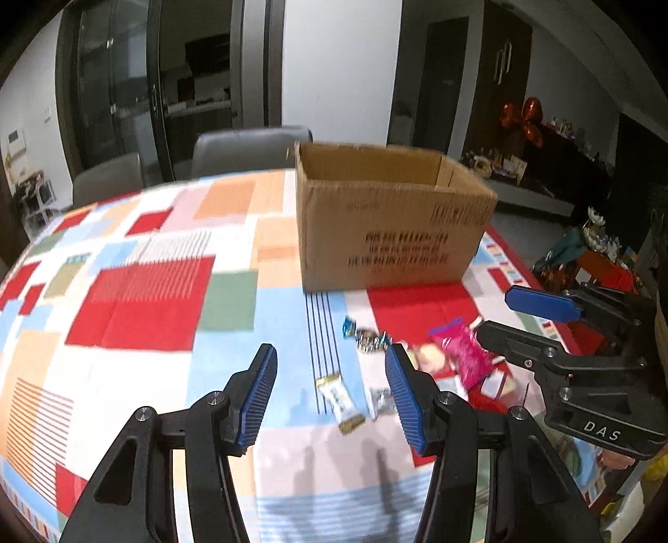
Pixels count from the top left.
**Question:** The gold-edged white packet at [339, 402] vs the patchwork tablecloth at [138, 301]: is the first one nearer the camera? Reply YES or NO.
**Answer:** YES

**Question:** Depth difference? the point at [213, 108] vs. the pink packet at [461, 353]. In inches, please. Just the number.
**Answer:** 82.4

**Question:** Pick the nearer of the point at [249, 399] and the open cardboard box at [392, 225].
**Answer:** point at [249, 399]

**Question:** Please report the distance between the lens and the point at [200, 429]. In inches, please. Just the number.
**Answer:** 2.4

